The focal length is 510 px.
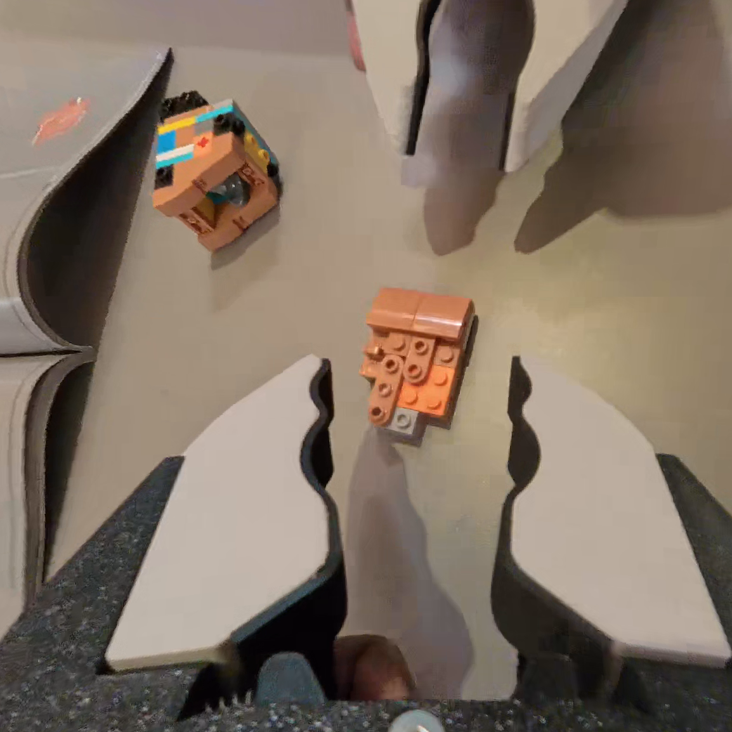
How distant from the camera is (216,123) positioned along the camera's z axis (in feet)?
0.655

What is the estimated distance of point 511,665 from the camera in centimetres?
13.8

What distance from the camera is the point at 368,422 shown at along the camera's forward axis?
179mm

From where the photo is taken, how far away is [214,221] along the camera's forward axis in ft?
0.724

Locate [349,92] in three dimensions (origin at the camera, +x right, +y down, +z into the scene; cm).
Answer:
(-0.5, -11.8, 23.2)

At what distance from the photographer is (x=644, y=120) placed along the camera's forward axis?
0.581ft

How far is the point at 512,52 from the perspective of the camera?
0.207m

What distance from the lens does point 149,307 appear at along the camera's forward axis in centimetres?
23.2

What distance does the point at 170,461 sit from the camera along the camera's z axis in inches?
3.73

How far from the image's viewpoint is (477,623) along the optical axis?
145mm

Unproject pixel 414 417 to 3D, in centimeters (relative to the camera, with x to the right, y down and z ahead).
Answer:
(1.7, 1.7, 16.4)

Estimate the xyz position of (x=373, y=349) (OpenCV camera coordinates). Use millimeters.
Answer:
(4, -5, 172)

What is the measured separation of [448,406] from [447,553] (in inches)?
1.82
